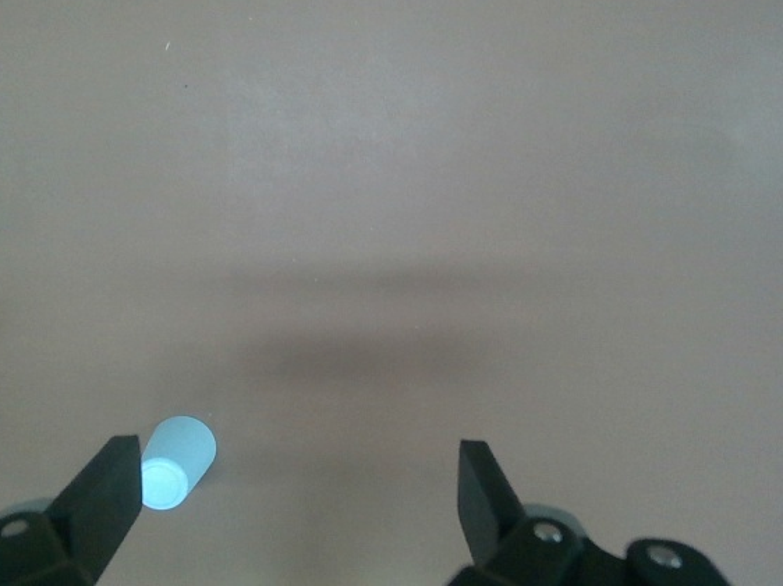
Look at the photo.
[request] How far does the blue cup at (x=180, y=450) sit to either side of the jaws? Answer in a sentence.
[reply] Relative to the jaws, the side-to-side position of the blue cup at (x=180, y=450) is 5.9 in left.
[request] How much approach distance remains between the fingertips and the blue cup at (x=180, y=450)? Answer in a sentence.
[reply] Along the gripper's pointing direction, the blue cup at (x=180, y=450) lies ahead of the fingertips by 14.4 in.
